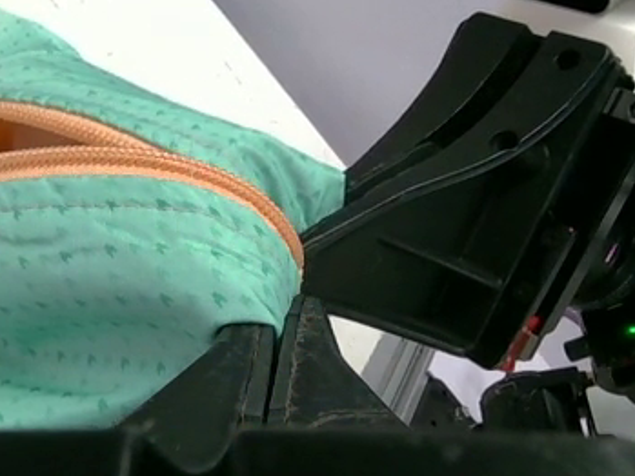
(1) How far into the scene is the surface at (512, 188), counting from the camera? Measure in centimeters. No need to be exact. Return JSON.
Solution: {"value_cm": 21}
(2) Is the surface at (153, 86) or the zipper at (71, 162) the nearer one? Return JSON.
Solution: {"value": "zipper at (71, 162)"}
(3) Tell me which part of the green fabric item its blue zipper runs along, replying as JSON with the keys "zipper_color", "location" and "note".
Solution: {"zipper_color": "orange", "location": "across the upper part of the fabric, curving down towards the gripper", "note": "The zipper is orange, not blue."}
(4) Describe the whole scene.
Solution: A mint-green zippered fabric item lies on a white surface, with its end held between black gripper parts. A large black robotic part reaches in from the right, and more dark equipment is visible at the lower right. The background is a plain grey area.
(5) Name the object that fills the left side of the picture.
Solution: It is a green fabric item with a small repeating print and a zip opening, possibly a pouch or bag.
(6) How far is the surface at (330, 342) from where the picture was taken? Measure in centimeters. No need to be exact. Return JSON.
Solution: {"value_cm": 11}
